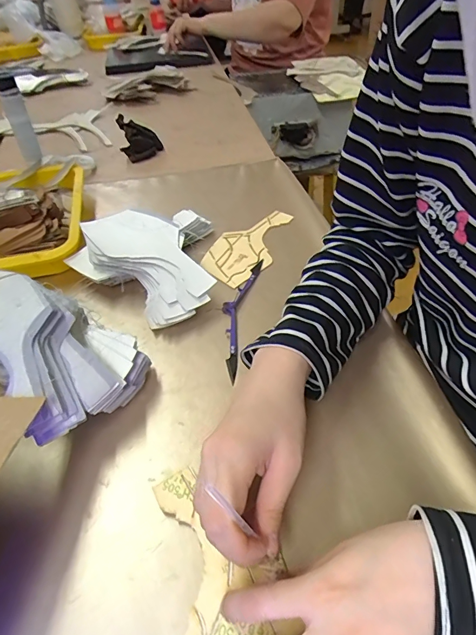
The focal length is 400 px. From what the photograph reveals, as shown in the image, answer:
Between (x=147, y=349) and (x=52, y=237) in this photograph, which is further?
(x=52, y=237)

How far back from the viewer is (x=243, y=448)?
0.816ft

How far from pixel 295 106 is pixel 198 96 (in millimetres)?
242

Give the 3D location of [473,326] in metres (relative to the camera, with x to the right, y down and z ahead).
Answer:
(0.174, 0.007, 0.296)

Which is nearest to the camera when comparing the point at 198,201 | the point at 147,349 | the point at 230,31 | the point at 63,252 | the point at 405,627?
the point at 405,627

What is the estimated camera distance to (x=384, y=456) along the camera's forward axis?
328mm

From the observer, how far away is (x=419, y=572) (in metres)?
0.202

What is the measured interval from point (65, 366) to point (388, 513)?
11.02 inches

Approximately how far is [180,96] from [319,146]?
384 millimetres

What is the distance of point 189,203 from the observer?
2.013ft

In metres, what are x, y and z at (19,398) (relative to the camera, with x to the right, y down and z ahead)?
(-0.160, 0.060, 0.292)

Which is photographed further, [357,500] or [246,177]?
[246,177]

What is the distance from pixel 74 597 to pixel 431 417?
0.302m

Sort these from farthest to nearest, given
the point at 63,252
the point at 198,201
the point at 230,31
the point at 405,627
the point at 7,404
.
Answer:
the point at 230,31
the point at 198,201
the point at 63,252
the point at 7,404
the point at 405,627

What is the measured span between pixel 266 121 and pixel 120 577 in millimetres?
1000

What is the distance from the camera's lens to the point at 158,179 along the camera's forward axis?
2.249 feet

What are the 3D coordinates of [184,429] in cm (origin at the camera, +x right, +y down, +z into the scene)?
(-4.8, 10.0, 35.4)

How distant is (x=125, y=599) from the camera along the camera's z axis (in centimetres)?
26.8

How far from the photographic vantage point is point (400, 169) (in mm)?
315

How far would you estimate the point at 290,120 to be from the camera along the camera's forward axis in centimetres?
100.6

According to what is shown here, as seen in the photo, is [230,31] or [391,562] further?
[230,31]

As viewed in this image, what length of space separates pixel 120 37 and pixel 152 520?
4.974ft

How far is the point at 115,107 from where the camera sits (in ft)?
3.057
